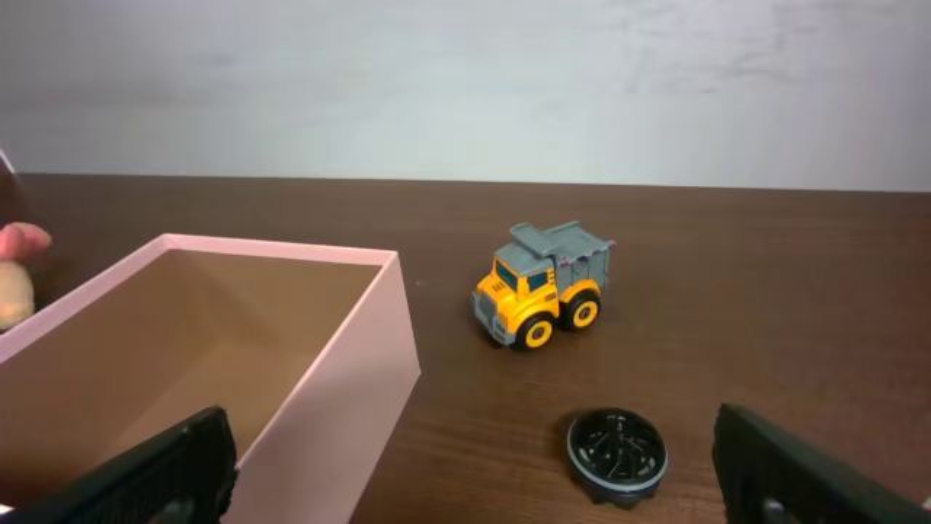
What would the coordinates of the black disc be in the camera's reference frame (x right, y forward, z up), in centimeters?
(8.3, 25.1, -10.3)
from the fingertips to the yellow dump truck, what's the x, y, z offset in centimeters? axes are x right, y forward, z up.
(5.8, 24.4, 1.8)
